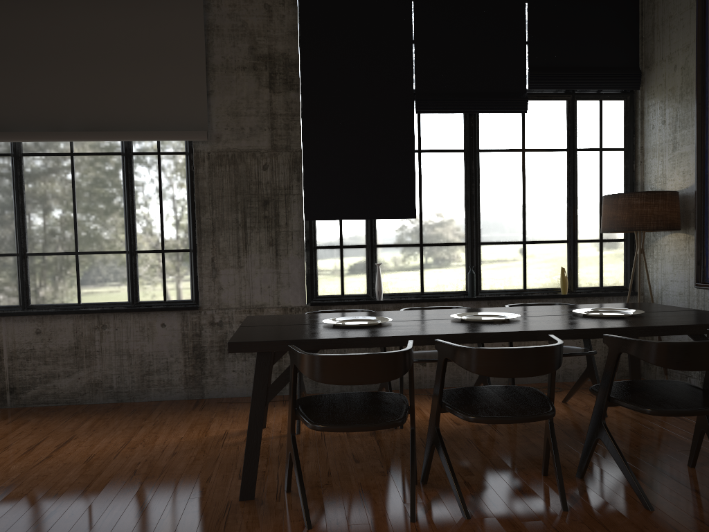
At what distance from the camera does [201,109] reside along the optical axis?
640cm

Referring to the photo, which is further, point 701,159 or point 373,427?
point 701,159

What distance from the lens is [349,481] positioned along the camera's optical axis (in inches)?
162

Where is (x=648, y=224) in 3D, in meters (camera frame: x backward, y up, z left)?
(-5.97, 0.59, -2.86)

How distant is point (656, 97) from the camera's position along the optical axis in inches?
262

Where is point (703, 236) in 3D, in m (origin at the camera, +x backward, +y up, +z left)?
(-5.93, 0.48, -3.37)

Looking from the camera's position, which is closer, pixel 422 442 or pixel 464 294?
pixel 422 442

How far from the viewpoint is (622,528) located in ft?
11.0

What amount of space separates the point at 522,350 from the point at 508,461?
139 centimetres

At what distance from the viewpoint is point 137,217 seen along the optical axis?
6.54 m

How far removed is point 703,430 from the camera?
4.06 metres

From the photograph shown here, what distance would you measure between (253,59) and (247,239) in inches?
74.3

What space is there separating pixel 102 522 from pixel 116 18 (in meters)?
5.00

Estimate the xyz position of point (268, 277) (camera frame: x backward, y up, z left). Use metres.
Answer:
(-6.61, 0.09, 0.92)

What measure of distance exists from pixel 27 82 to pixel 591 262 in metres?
6.37

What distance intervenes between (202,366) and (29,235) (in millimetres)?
2264

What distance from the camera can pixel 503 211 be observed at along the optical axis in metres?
6.93

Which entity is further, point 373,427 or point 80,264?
point 80,264

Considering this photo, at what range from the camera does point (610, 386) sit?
3.81 metres

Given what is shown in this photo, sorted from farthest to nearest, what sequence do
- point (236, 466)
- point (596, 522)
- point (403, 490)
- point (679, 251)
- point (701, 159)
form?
1. point (679, 251)
2. point (701, 159)
3. point (236, 466)
4. point (403, 490)
5. point (596, 522)

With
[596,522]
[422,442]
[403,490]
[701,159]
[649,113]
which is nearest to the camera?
[596,522]

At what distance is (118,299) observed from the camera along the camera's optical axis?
6.56 metres

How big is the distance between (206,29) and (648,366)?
609 cm
